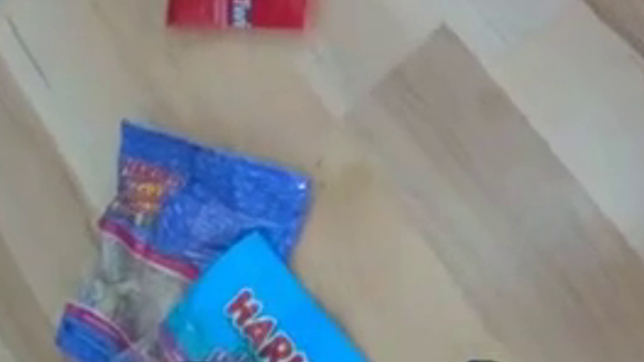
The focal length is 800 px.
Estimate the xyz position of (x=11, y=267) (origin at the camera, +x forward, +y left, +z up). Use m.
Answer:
(0.303, 0.121, -0.034)

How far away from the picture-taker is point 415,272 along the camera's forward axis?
0.236 meters

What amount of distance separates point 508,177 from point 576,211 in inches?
0.82

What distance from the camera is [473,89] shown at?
0.232 meters

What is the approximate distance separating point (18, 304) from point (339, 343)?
13.7 centimetres

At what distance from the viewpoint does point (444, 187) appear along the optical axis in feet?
0.766

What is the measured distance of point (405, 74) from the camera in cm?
24.0

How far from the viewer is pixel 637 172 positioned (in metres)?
0.212

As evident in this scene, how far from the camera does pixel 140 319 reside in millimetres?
267

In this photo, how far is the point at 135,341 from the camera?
0.267 metres

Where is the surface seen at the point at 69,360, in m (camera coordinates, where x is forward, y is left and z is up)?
(0.289, 0.094, -0.067)

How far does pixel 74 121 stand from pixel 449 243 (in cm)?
14.6

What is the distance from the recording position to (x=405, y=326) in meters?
0.236

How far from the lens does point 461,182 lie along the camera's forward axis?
0.232 meters

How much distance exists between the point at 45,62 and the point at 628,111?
20.3 cm

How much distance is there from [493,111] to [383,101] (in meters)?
0.033

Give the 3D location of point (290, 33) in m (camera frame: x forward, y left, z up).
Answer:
(0.256, 0.010, 0.046)
